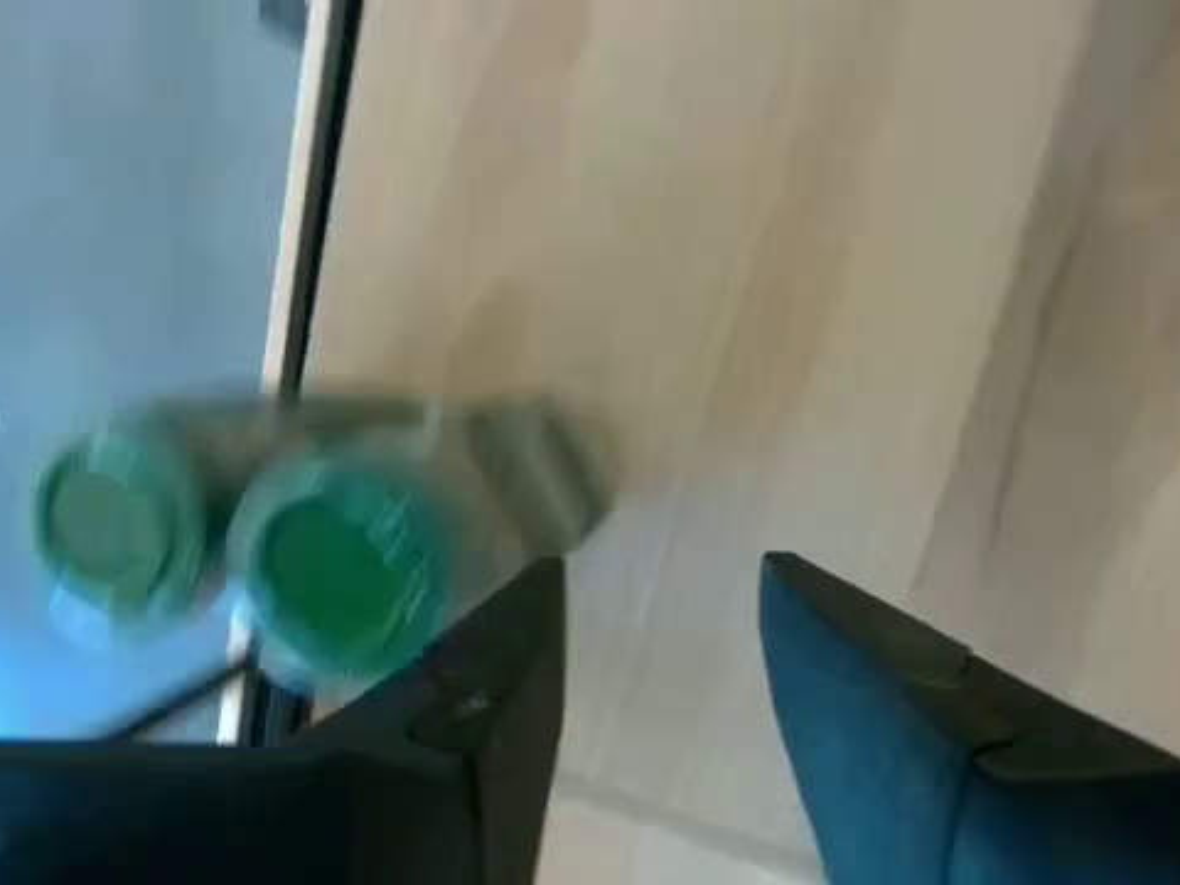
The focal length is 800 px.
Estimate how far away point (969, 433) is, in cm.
24.7
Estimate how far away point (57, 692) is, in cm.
145.4
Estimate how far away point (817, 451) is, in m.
0.218
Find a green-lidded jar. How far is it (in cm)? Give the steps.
Pixel: (124, 500)
Opposite edges: (110, 425), (140, 632)
Apparent span = sqrt((140 - 110)^2 + (632 - 425)^2) = 209 px
Real span: about 4.0 cm
Distance from the camera = focal length * real span / apparent span = 800 * 4.0 / 209 = 15.3 cm
